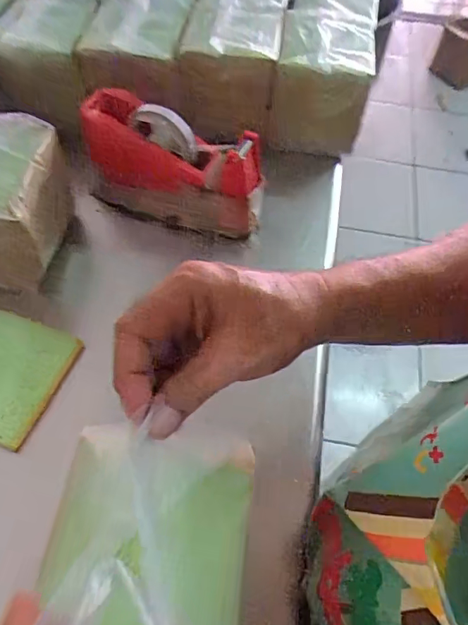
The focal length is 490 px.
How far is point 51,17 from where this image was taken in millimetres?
593

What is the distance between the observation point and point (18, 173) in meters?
0.46

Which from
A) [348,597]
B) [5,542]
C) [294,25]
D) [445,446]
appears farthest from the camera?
[294,25]

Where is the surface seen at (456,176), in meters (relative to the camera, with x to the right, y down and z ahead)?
(0.968, -0.594, 2.146)

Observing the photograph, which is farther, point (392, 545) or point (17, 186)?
point (17, 186)

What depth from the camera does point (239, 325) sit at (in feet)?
0.88

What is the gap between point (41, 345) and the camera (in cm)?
47.0

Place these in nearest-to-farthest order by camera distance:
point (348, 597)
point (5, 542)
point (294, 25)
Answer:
point (348, 597) < point (5, 542) < point (294, 25)

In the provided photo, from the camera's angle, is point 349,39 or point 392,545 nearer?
point 392,545

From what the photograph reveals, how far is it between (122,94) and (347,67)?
0.25m

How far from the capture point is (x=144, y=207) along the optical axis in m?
0.57

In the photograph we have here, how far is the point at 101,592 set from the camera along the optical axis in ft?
0.70

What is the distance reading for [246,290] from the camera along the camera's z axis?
264mm

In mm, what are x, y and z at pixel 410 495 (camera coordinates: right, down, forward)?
(91, 94, 255)

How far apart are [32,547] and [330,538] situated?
1.257ft

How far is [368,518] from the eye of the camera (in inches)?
10.70

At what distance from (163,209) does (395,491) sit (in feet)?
1.32

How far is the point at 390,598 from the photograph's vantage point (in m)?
0.26

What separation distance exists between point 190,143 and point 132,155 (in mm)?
68

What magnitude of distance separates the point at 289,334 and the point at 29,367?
0.29 meters

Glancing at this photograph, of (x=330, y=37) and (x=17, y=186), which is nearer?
(x=17, y=186)

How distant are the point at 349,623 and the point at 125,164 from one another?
0.47m

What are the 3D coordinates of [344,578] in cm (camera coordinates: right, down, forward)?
(6.7, 16.2, 30.1)
